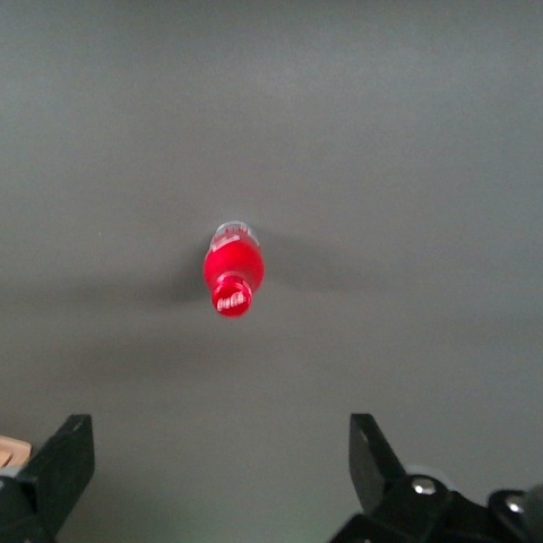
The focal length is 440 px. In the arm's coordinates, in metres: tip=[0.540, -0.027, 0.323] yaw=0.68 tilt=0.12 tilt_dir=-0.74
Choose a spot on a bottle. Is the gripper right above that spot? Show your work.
Bottle: at (234, 263)
Spot straight below the gripper: (226, 300)
Gap right in the picture ≈ 0.006 m
Gap up in the picture ≈ 0.017 m
Picture right, in the arm's axes = (cos(yaw), sin(yaw)) = (cos(0.68), sin(0.68)) = (0.778, 0.629)
Picture up, in the arm's axes = (-sin(yaw), cos(yaw)) = (-0.629, 0.778)
Move = gap right × picture right + gap up × picture up = 0.006 × (0.778, 0.629) + 0.017 × (-0.629, 0.778) = (-0.006, 0.017) m
Target = tip + move = (0.540, -0.027) + (-0.006, 0.017) = (0.534, -0.010) m
Distance to move = √((-0.006)² + 0.017²) = 0.018 m
Lined up (within 0.02 m)? 0.018 < 0.02, so yes
